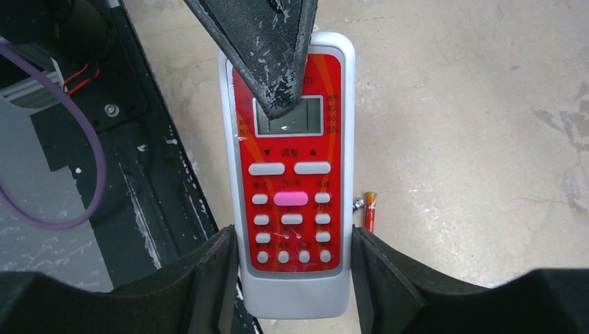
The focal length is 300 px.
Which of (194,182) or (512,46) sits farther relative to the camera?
(512,46)

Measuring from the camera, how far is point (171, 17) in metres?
0.34

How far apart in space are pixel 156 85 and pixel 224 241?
27.4 cm

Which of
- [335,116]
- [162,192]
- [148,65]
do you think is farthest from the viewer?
[148,65]

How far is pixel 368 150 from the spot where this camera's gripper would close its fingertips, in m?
0.19

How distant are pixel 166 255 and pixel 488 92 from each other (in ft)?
1.25

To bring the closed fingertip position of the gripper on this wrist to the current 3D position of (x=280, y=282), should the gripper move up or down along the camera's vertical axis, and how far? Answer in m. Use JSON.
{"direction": "down", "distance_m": 0.025}

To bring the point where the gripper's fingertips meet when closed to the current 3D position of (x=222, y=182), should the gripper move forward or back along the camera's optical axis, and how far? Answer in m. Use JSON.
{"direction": "forward", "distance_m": 0.166}

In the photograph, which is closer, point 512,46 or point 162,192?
point 162,192

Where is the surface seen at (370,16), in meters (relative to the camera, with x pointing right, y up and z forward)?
(0.080, 0.175, 0.339)

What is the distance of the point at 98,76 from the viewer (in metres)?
0.31

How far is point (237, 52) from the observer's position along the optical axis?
0.10 meters

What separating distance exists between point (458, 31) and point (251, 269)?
349mm

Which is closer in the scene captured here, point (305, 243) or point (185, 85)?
point (305, 243)

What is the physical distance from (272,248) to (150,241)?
0.708 ft

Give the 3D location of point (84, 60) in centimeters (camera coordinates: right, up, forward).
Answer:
(-21.9, 11.3, 30.3)

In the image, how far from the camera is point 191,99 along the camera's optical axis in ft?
1.06

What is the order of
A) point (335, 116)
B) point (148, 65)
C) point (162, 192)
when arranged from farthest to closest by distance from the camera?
point (148, 65) → point (162, 192) → point (335, 116)

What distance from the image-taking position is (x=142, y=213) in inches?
11.98

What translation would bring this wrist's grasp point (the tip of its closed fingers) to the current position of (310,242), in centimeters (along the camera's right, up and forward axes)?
(0.6, -0.5, -1.4)

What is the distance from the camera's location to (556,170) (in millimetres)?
319

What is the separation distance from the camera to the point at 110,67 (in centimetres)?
31.6

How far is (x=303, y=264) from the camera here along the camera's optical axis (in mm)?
137

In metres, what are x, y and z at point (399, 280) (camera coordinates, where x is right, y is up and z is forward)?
(0.024, -0.027, 0.074)

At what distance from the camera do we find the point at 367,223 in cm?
30.2

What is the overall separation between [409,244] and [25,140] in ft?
1.35

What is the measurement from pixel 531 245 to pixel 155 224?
0.39 metres
